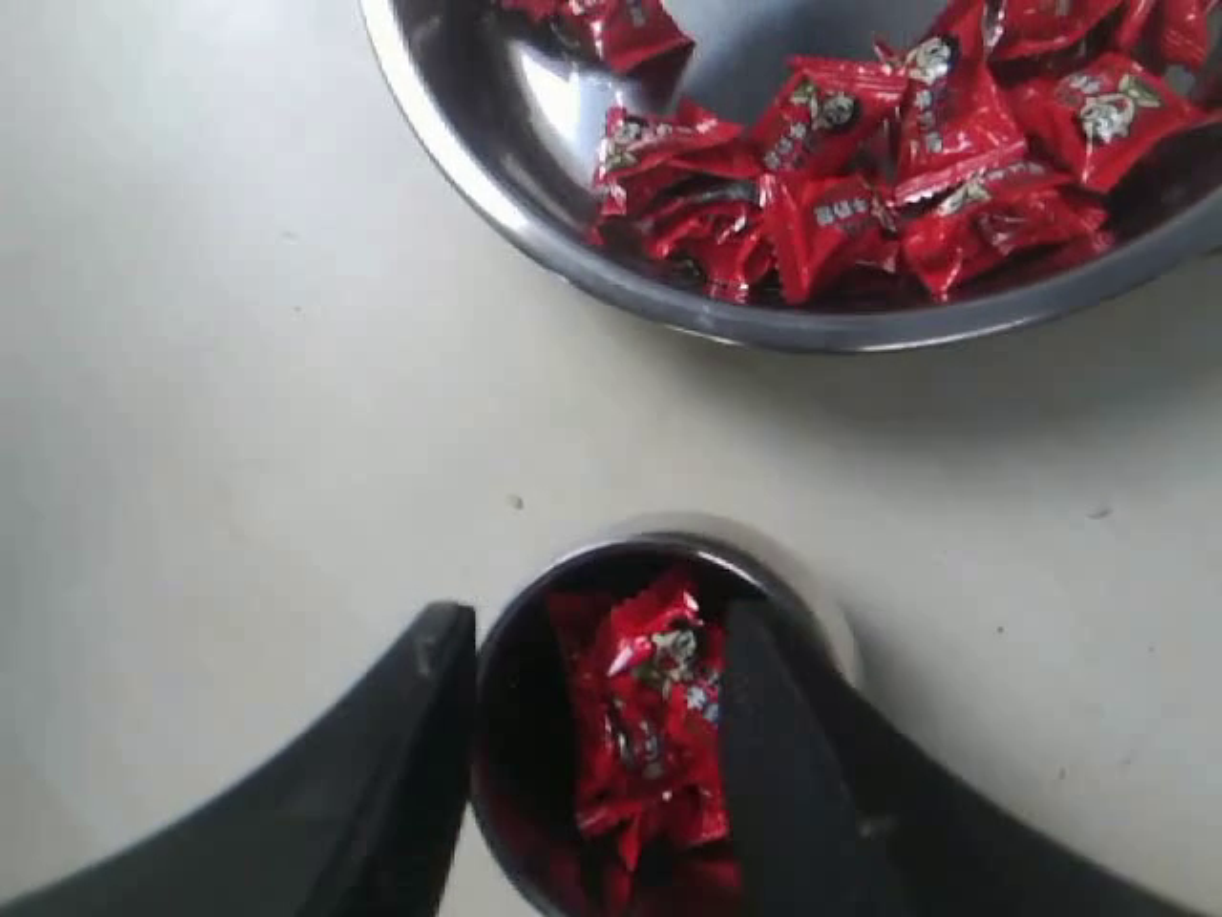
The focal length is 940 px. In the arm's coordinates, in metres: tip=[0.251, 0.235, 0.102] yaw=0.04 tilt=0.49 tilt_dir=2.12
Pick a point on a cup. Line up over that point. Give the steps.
Cup: at (669, 541)
Spot straight below the gripper: (666, 619)
Offset right in the image ~ 0.002 m
Offset up in the image ~ 0.014 m
Image right, in the arm's axes = (cos(yaw), sin(yaw)) = (cos(0.04), sin(0.04)) = (0.999, 0.040)
Image up, in the arm's axes = (-sin(yaw), cos(yaw)) = (-0.040, 0.999)
Move = offset right * image right + offset up * image up = 0.002 * (0.999, 0.040) + 0.014 * (-0.040, 0.999) = (0.001, 0.014) m
Target = tip + move = (0.251, 0.235) + (0.001, 0.014) = (0.252, 0.249) m
Length of the move = sqrt(0.001**2 + 0.014**2) = 0.014 m
Lined up to begin with (within 0.02 m)? 0.014 < 0.02, so yes
